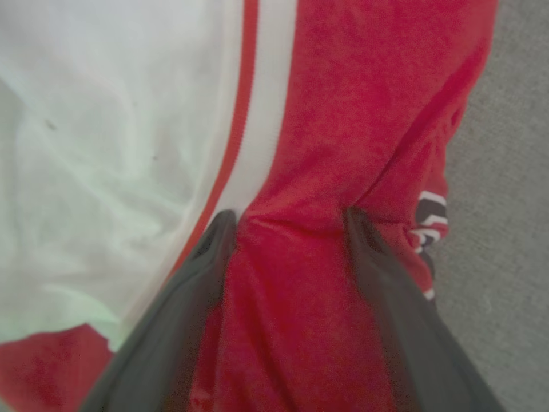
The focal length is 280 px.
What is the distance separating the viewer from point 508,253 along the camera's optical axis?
0.327 ft

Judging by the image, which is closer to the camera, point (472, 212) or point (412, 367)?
point (412, 367)

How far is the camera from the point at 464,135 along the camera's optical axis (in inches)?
3.94

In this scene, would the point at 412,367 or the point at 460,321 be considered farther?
the point at 460,321

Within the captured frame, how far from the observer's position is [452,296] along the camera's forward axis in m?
0.103

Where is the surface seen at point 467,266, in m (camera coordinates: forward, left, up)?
(0.102, -0.075, -0.024)

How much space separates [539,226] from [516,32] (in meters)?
0.078

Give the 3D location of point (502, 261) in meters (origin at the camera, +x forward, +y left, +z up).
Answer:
(0.100, -0.089, -0.022)

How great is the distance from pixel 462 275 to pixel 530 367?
4.9cm

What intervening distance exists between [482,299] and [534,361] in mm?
35

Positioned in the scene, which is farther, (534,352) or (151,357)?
(534,352)

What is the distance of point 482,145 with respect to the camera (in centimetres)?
10.0

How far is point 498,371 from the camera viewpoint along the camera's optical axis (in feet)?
0.336

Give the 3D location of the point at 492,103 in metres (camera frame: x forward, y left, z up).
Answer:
(0.098, -0.085, 0.040)

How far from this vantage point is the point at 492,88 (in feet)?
0.323

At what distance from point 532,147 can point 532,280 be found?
2.07 inches

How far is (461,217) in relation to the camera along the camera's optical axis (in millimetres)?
101

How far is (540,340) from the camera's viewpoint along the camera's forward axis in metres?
0.100

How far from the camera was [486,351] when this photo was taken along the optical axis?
10.2 centimetres

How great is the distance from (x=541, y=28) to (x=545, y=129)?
0.137ft

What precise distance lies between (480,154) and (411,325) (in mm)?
78
